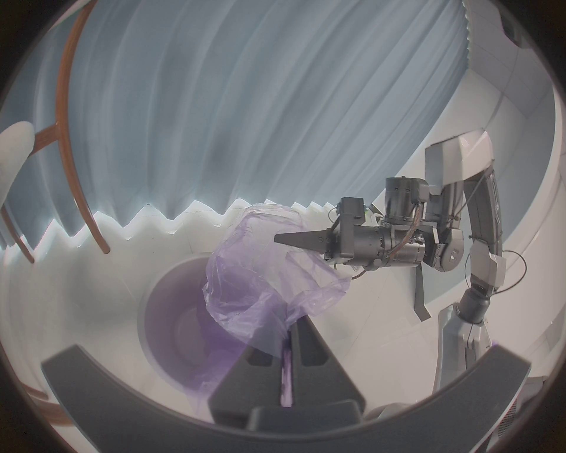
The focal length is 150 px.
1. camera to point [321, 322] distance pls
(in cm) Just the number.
57.7
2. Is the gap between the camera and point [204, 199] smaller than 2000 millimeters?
yep
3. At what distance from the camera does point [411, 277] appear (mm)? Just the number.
1175
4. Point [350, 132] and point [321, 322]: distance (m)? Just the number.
0.919
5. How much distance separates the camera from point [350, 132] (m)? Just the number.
0.672
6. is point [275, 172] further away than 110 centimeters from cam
nope
